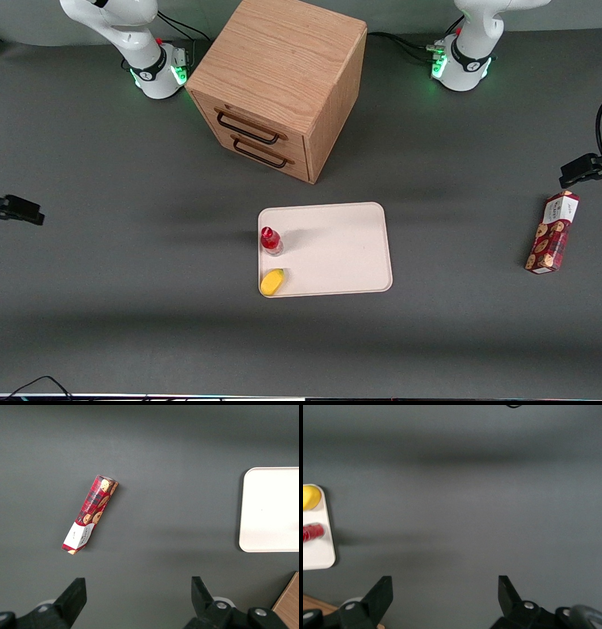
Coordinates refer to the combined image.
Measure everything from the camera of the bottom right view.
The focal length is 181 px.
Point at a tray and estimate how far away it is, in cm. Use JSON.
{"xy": [318, 557], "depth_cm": 57.9}
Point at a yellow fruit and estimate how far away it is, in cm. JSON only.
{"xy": [311, 496], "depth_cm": 51.3}
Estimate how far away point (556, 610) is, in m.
0.09
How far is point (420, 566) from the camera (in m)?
0.58
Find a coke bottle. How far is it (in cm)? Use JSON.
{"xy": [311, 532], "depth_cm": 51.4}
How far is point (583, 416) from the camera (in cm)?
53.4
